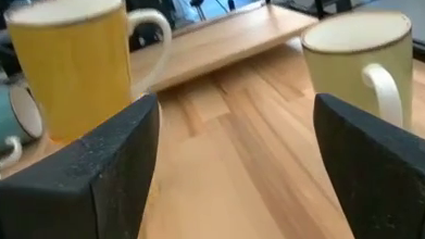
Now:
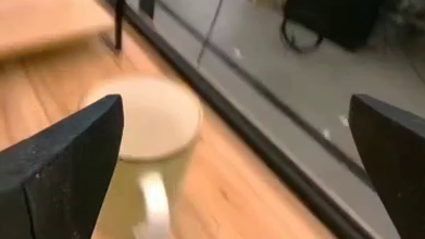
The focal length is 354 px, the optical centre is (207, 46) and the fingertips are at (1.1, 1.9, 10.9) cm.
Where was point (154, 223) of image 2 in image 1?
[385, 94]
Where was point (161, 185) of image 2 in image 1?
[385, 71]
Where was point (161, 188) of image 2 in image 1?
[385, 73]
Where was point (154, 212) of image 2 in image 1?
[383, 87]
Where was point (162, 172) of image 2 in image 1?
[382, 63]
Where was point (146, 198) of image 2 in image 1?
[372, 77]
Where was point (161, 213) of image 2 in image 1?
[390, 88]
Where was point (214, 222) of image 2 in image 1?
out of view
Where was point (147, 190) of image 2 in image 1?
[371, 73]
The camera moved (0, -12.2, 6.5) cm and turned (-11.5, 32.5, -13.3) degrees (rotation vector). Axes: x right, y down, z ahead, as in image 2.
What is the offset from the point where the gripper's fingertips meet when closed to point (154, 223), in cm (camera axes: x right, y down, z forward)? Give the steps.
Same point in image 1: (385, 94)
Lens distortion: small
Corrected for the turn = (385, 94) rotated by (11.5, -32.5, 13.3) degrees = (165, 33)
Parallax in y = 33 - 223 = -190 px
Pixels from centre = 33 - 46 = -13 px
Depth = (focal length * move down - pixels from centre * move ahead) / parallax = (354 * (-12.2) - (-13) * 6.5) / (-190) = (-4318.8 - (-84.5)) / (-190) = -4234.3 / (-190) = 22.3 cm
Right of the camera ≈ -3.3 cm
Down from the camera ≈ 11.3 cm
Offset = (right, down, depth) - fingertips = (-3.3, 11.3, 22.3) - (1.1, 1.9, 10.9) = (-4.4, 9.4, 11.4) cm
Would closing now pinch that exact spot? no
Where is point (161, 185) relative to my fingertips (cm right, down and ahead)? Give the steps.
Same point in image 1: (385, 71)
Lens distortion: small
Corrected for the turn = (385, 71) rotated by (11.5, -32.5, 13.3) degrees = (171, 13)
Parallax in y = 13 - 185 = -172 px
Pixels from centre = 13 - 46 = -33 px
Depth = (focal length * move down - pixels from centre * move ahead) / parallax = (354 * (-12.2) - (-33) * 6.5) / (-172) = (-4318.8 - (-214.5)) / (-172) = -4104.3 / (-172) = 23.9 cm
Right of the camera = (x - centre x) * depth / focal length = (161 - 207) * 23.9 / 354 = -3.1 cm
Down from the camera = (y - centre y) * depth / focal length = (185 - 46) * 23.9 / 354 = 9.4 cm
Offset = (right, down, depth) - fingertips = (-3.1, 9.4, 23.9) - (1.1, 1.9, 10.9) = (-4.2, 7.5, 13.0) cm
Would closing now pinch that exact spot? no
